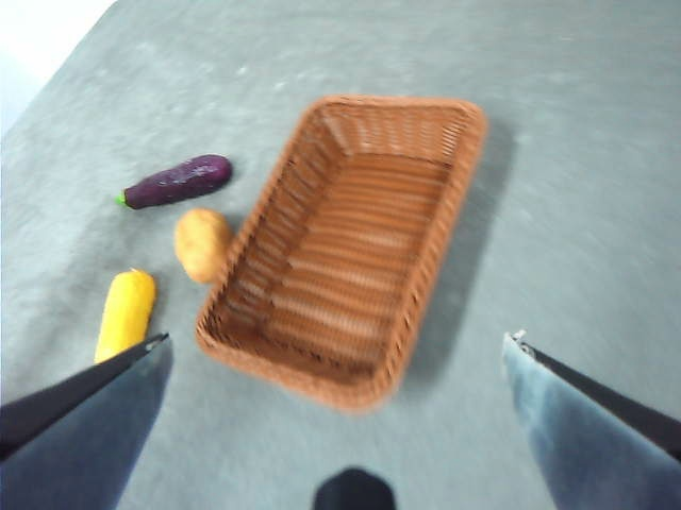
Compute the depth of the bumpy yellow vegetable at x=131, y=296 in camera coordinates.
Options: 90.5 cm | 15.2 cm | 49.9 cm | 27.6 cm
49.9 cm
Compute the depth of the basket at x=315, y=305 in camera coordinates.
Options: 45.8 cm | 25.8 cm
45.8 cm
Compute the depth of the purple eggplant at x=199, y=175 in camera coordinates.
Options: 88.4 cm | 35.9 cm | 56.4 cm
56.4 cm
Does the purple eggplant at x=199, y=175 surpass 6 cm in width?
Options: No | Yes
No
